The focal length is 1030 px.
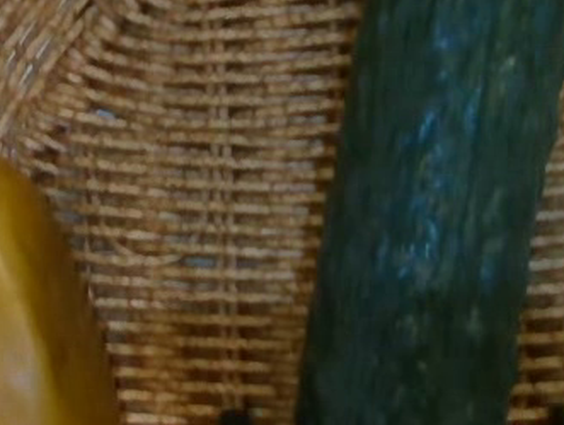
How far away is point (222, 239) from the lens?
238mm

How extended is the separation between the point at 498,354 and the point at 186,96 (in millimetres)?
97

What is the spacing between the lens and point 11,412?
0.628 feet

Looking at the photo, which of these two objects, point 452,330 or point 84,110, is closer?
point 452,330

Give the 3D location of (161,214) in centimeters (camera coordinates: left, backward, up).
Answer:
(2.8, -24.1, 0.0)

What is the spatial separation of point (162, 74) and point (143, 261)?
45mm

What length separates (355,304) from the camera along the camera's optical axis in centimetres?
19.0

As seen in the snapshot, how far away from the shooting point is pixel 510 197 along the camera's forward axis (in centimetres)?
19.1

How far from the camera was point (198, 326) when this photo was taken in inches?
9.32

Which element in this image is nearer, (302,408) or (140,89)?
(302,408)

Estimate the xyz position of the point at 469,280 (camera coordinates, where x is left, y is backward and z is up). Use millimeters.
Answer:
(-33, -187, -12)

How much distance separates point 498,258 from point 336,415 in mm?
41

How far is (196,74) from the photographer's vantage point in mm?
243

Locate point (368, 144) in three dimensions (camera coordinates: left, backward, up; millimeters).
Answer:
(-16, -197, 13)

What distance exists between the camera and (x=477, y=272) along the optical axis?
0.616 ft

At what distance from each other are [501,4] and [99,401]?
0.360 feet

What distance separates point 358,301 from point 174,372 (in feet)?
0.211

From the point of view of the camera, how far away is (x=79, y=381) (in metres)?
0.203

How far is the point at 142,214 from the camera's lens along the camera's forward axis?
0.242 m

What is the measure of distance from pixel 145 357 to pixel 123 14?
0.081m
